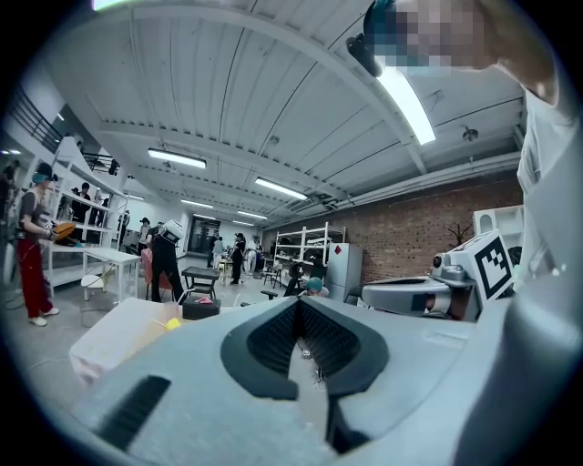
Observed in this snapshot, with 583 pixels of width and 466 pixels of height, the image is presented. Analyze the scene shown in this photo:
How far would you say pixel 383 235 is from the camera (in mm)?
2594

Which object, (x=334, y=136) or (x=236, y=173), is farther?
(x=236, y=173)

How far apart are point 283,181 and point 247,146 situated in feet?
4.34

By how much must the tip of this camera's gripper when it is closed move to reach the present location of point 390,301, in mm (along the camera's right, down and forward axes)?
(102, 29, 23)

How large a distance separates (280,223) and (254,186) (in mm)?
1977

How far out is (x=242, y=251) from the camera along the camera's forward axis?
3887 millimetres

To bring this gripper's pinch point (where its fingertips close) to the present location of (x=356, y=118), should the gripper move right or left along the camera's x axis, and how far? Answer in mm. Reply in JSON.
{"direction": "right", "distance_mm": 766}

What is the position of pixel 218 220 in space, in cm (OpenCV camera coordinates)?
(-318.0, -44.2, 519.4)

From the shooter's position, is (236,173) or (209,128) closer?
(209,128)

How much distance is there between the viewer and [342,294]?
8.148 ft

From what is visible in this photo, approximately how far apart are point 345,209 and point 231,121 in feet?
10.53

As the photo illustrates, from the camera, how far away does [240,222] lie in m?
5.22

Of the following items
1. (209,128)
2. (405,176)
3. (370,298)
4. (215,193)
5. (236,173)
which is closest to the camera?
(370,298)

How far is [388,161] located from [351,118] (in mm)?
1125

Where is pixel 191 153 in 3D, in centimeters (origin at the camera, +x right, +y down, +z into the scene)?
(-218.4, -164.2, 225.9)

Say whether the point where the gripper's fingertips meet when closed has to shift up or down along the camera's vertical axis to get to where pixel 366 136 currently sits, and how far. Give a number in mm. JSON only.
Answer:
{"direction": "up", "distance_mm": 1432}

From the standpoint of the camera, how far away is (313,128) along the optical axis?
5.547 ft

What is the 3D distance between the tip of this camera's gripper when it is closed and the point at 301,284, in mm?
3461

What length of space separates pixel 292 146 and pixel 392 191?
2012mm

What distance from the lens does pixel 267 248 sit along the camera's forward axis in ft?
17.21

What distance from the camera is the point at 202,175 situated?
3215 mm

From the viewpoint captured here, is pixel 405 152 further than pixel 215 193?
No

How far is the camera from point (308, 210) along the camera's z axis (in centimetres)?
453.0

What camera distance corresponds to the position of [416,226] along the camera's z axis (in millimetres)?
2030

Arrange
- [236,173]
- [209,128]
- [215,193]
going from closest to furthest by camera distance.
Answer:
[209,128] → [236,173] → [215,193]

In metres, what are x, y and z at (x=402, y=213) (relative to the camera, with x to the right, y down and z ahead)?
(2.064, -0.353, 2.297)

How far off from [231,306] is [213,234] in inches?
143.58
